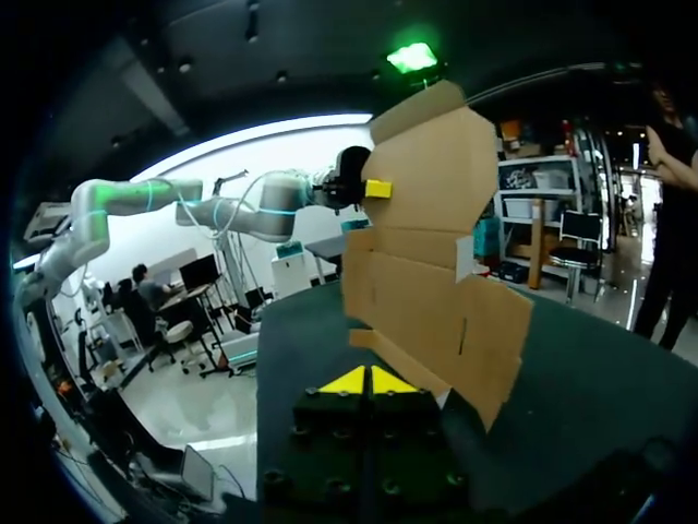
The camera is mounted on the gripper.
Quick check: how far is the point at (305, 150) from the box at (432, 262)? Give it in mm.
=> ~3406 mm
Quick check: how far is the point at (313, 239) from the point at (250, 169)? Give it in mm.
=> ~1424 mm
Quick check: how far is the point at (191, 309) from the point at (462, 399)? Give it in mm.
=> ~2672 mm
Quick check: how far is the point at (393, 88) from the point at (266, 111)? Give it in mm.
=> ~2096 mm
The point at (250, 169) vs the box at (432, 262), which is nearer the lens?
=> The closer one is the box at (432, 262).
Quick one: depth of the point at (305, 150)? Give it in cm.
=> 290.6 cm or so.
